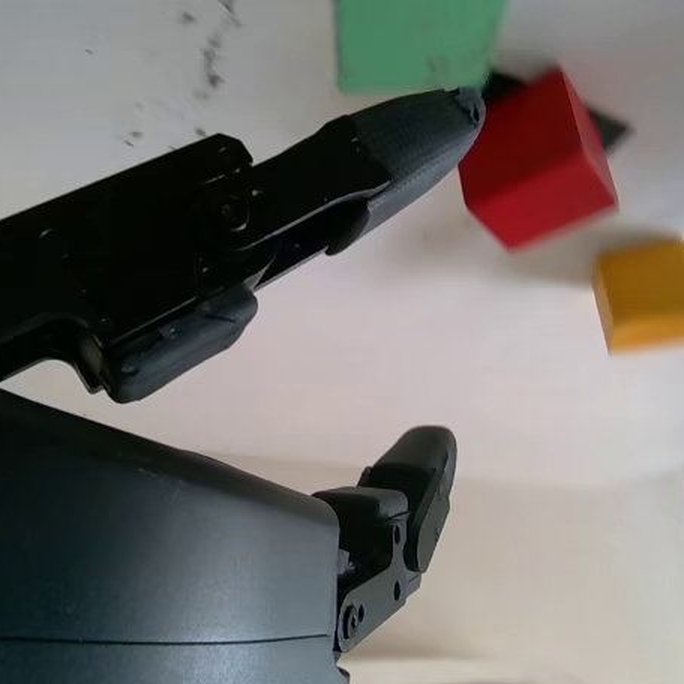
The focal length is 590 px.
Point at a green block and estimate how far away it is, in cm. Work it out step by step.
Pixel: (417, 42)
Opposite edges: (336, 48), (494, 48)
Apparent size = 494 − 336 = 158 px
Real size ≈ 4.8 cm
Depth = focal length × real size ÷ apparent size = 590 × 4.8 ÷ 158 = 17.9 cm
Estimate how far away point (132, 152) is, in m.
0.279
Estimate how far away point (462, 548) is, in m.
0.877
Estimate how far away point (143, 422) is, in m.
0.630
